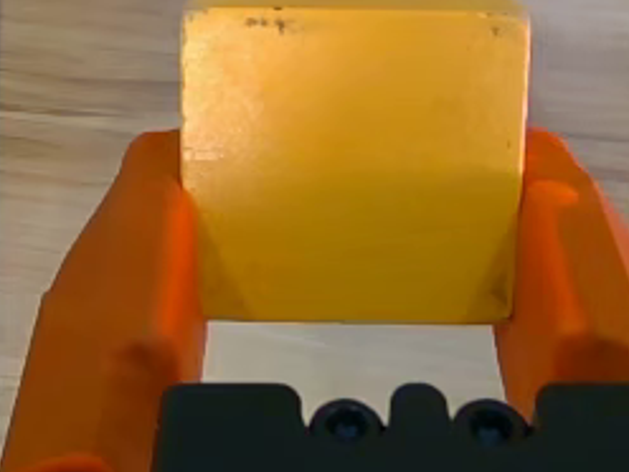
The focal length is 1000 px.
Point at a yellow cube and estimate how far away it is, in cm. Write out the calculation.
Location: (351, 105)
Endpoints: (183, 150), (523, 150)
Apparent span = 523 - 183 = 340 px
True span ≈ 4.0 cm
Distance = focal length * true span / apparent span = 1000 * 4.0 / 340 = 11.8 cm
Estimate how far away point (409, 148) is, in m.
0.118
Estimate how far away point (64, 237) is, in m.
0.199
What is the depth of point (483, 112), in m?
0.117
